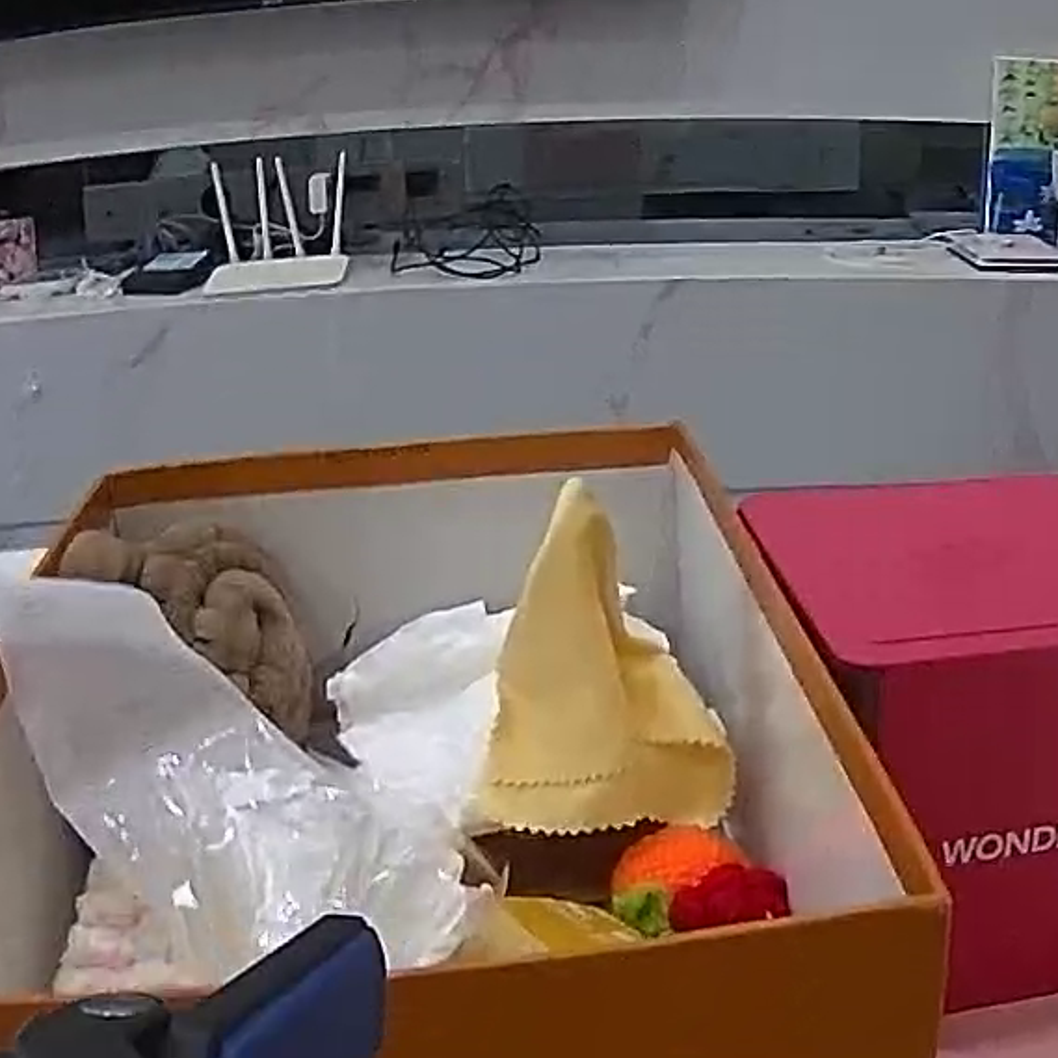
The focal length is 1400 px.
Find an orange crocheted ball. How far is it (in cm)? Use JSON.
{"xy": [672, 852], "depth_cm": 36.9}
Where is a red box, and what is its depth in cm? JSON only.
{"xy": [1044, 675], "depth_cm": 33.9}
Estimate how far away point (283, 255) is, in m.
1.86
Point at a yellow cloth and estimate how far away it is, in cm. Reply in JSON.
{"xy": [599, 726], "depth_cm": 37.5}
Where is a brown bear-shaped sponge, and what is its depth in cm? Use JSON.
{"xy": [207, 575], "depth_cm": 42.9}
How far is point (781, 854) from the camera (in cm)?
35.4
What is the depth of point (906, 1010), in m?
0.24
